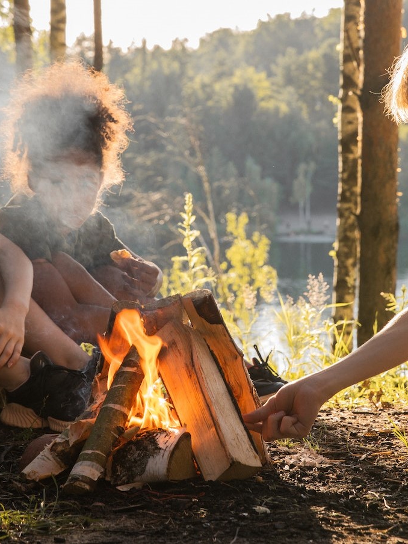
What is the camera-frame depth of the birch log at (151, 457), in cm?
199.2
